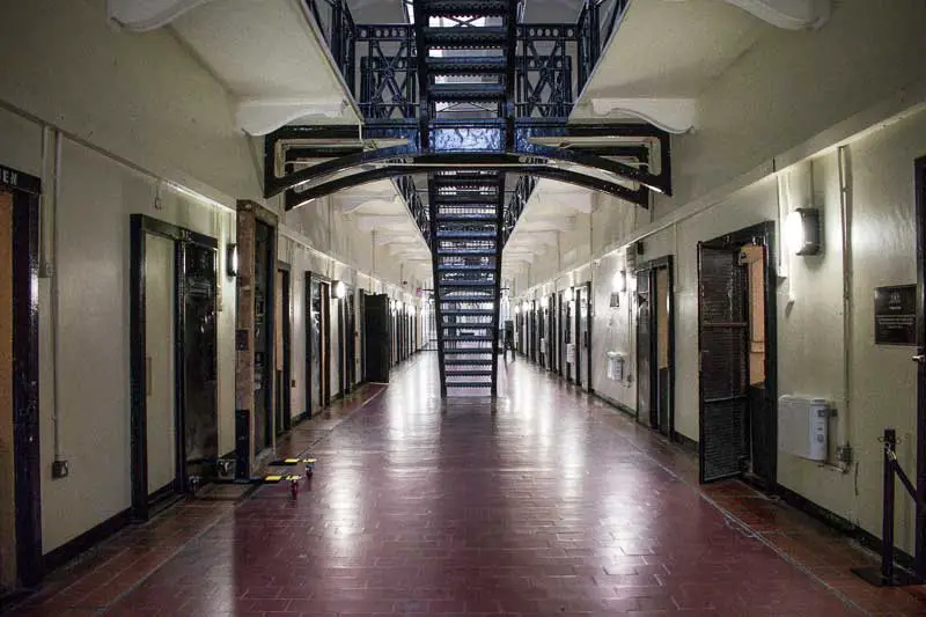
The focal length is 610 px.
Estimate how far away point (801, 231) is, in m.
4.133
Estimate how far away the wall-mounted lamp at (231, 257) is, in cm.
592.2
